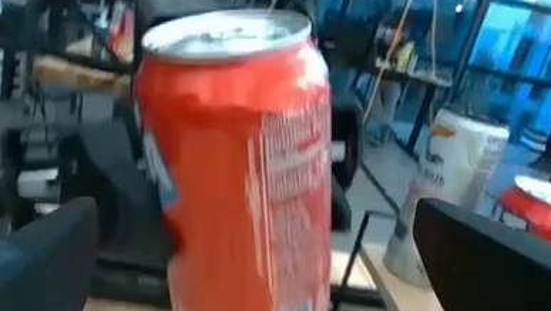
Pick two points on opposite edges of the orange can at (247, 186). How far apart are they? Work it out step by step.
Real size: about 5.7 cm
Edges: (160, 195), (329, 178)
Apparent size = sqrt((329 - 160)^2 + (195 - 178)^2) = 170 px
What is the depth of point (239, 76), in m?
0.14
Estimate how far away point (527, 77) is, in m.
4.45
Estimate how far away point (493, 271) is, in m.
0.08
